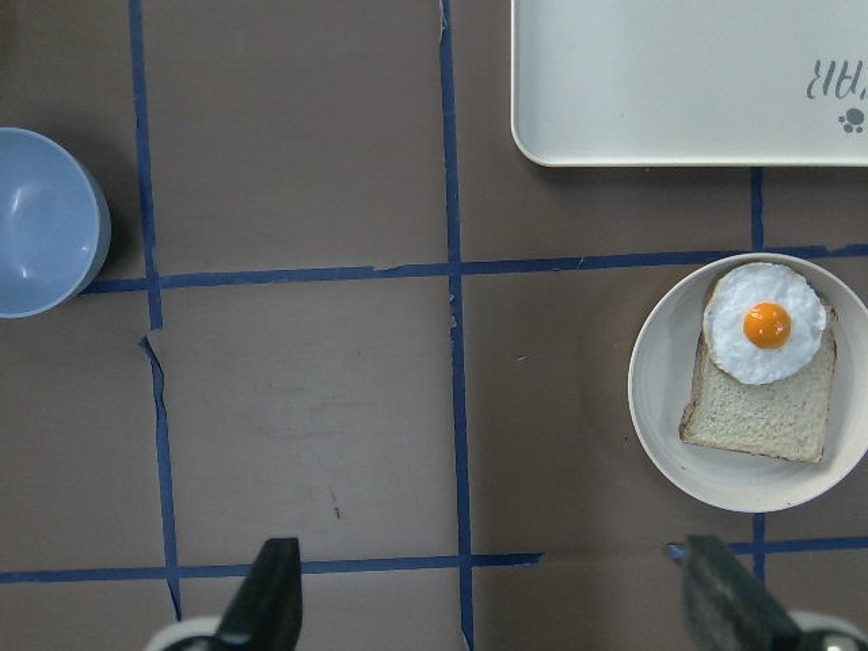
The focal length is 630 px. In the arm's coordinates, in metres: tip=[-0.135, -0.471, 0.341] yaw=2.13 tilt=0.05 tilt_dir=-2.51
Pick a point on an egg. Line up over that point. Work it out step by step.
Egg: at (764, 318)
Going straight down, the gripper lands at: (455, 375)
Error right in the picture ≈ 0.229 m
Error up in the picture ≈ 0.045 m
Picture right, in the arm's axes = (cos(yaw), sin(yaw)) = (cos(2.13), sin(2.13)) = (-0.531, 0.848)
Picture up, in the arm's axes = (-sin(yaw), cos(yaw)) = (-0.848, -0.531)
Move = error right × picture right + error up × picture up = 0.229 × (-0.531, 0.848) + 0.045 × (-0.848, -0.531) = (-0.160, 0.170) m
Goal = tip + move = (-0.135, -0.471) + (-0.160, 0.170) = (-0.295, -0.301) m
Distance to move = √((-0.160)² + 0.170²) = 0.233 m
Lined up already (within 0.02 m)? 0.233 ≥ 0.02, so no
